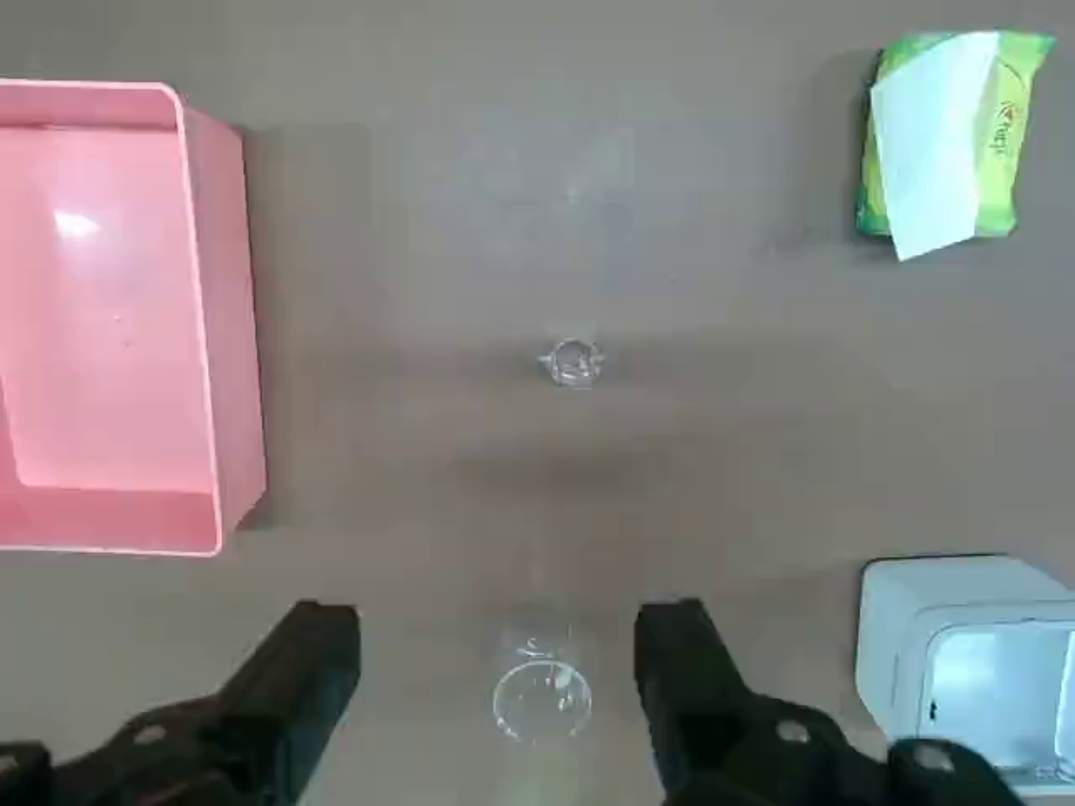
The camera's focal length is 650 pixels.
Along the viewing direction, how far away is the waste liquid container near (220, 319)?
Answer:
Roughly 46.5 centimeters.
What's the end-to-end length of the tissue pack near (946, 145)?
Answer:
Roughly 14.3 centimeters at its longest.
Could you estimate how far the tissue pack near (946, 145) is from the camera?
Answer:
Around 43.4 centimeters.
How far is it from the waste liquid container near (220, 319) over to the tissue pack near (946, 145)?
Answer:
Estimated: 51.7 centimeters.
